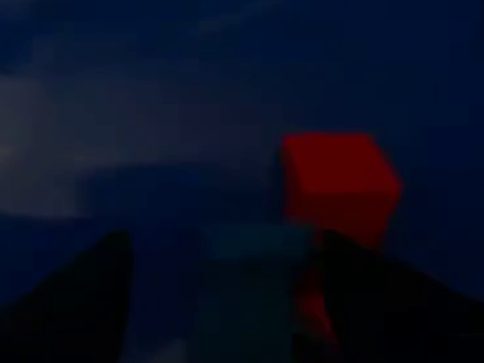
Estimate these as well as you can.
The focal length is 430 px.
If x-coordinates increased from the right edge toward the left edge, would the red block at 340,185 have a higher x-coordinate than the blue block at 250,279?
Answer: No
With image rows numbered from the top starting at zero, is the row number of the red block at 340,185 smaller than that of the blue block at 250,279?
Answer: Yes
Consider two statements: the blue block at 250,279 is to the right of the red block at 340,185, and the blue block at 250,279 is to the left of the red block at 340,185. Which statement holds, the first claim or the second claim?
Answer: The second claim
